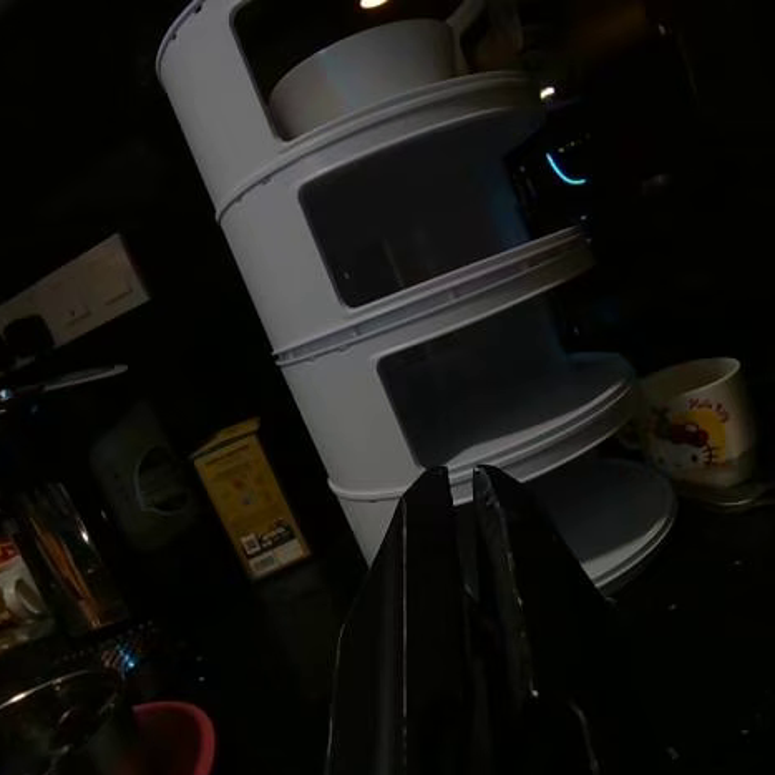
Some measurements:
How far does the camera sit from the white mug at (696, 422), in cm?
Depth: 48.3 centimeters.
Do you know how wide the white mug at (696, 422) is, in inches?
Somewhere near 3.1 inches.
